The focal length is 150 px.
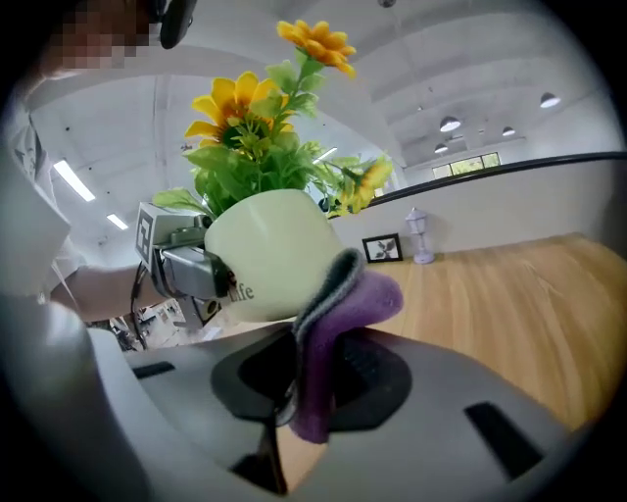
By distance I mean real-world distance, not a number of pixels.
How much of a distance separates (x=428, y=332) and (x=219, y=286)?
1.064ft

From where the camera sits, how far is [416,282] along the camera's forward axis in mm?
363

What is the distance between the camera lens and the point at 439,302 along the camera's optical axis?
0.259m

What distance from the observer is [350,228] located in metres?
0.654

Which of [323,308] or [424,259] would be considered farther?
[424,259]

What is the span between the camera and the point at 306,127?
3.272 metres

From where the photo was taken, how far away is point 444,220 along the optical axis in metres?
0.405

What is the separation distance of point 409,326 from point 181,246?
14.96 inches

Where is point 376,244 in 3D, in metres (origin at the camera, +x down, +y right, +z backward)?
(-0.013, 0.257, -0.576)

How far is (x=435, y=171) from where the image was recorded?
4.115 meters

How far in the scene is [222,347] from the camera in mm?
58

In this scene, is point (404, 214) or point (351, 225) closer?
point (404, 214)

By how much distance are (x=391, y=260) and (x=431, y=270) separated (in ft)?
0.584

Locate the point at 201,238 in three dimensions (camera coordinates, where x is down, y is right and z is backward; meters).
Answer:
(-0.010, -0.129, -0.145)

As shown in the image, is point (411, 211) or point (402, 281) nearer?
point (402, 281)

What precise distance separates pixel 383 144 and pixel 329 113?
7.874 ft

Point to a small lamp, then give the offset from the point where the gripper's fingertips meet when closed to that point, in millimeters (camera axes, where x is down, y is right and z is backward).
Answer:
[419,236], offset (-91, 372, -337)

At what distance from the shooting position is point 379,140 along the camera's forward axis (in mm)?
2713
